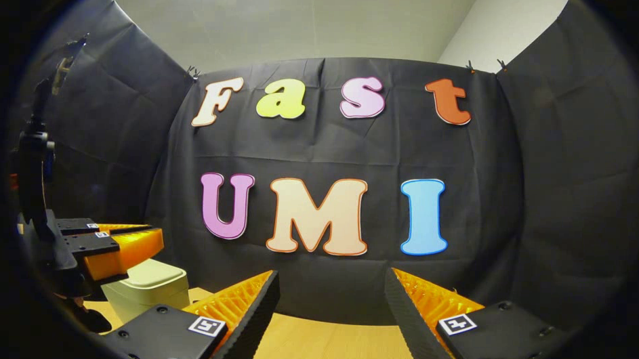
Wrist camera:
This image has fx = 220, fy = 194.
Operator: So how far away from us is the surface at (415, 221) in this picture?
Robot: About 66.2 centimeters.
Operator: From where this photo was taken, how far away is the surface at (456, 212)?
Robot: About 63.2 centimeters.
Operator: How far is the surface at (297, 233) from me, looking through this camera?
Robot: About 75.5 centimeters.
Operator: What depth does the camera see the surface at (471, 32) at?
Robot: About 119.3 centimeters.
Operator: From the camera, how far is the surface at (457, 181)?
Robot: About 66.4 centimeters.
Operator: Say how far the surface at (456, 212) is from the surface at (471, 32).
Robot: About 207.3 centimeters.
